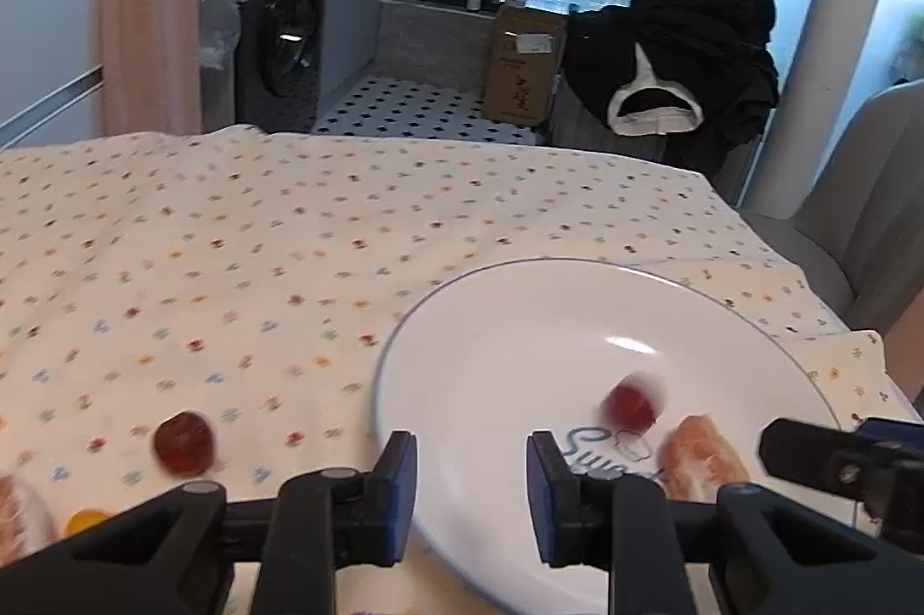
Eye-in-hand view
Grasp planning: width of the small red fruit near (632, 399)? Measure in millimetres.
25 mm

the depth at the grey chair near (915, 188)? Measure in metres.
0.894 m

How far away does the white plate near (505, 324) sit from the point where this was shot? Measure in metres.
0.298 m

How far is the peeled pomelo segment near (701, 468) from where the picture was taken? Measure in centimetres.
24.2 cm

